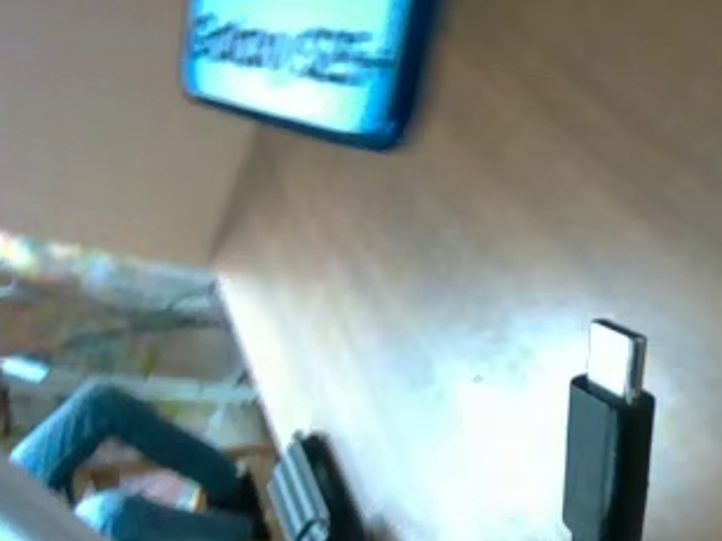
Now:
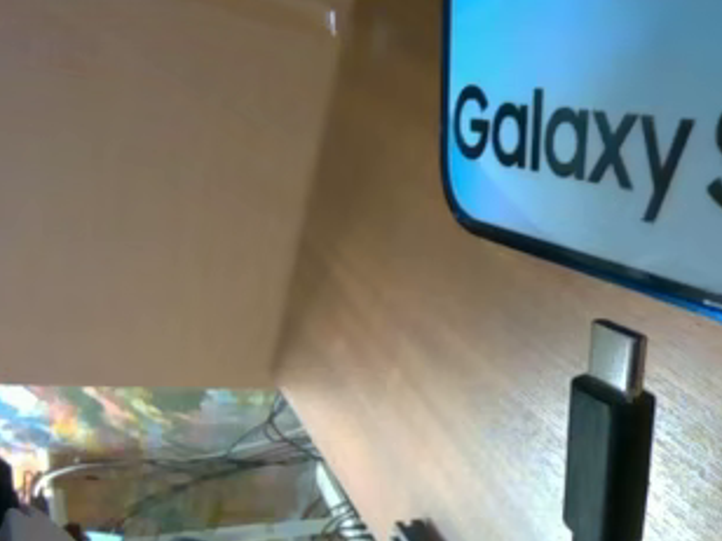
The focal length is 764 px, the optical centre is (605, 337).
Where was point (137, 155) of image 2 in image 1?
[96, 17]
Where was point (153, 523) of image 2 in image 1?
[84, 360]
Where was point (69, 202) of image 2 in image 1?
[19, 51]
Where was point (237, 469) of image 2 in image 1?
[177, 325]
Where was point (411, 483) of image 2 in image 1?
[317, 397]
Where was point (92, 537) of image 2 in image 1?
[15, 368]
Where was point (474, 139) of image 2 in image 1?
moved
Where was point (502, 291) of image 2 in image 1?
[428, 239]
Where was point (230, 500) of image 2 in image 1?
[167, 351]
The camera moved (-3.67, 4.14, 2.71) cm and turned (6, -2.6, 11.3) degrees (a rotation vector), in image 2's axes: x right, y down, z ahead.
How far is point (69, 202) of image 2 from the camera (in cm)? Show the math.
Same point in image 1: (19, 51)
Lens distortion: too large to triangulate
Depth ≈ 65.8 cm
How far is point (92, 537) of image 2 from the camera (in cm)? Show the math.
Same point in image 1: (15, 368)
Lens distortion: too large to triangulate
Depth ≈ 187.8 cm
